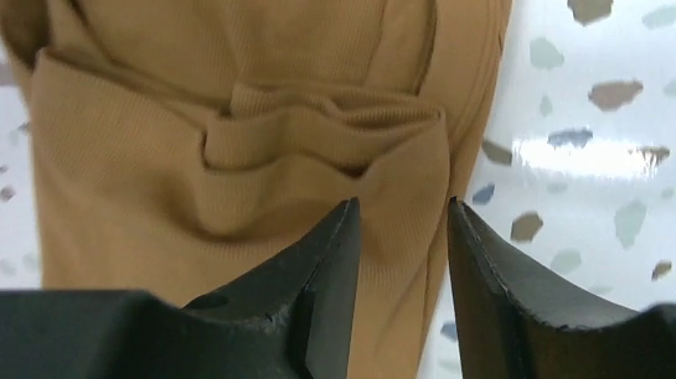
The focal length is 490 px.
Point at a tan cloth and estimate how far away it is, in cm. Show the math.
Position in the image: (252, 35)
Opposite edges: (32, 146), (478, 146)
Span in the image = 478 − 32 = 446 px
Physical span ≈ 18.4 cm
Depth = focal length × physical span / span in the image = 490 × 18.4 / 446 = 20.2 cm
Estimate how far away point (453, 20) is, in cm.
17.5
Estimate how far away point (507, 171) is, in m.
0.210
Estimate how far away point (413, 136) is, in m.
0.184
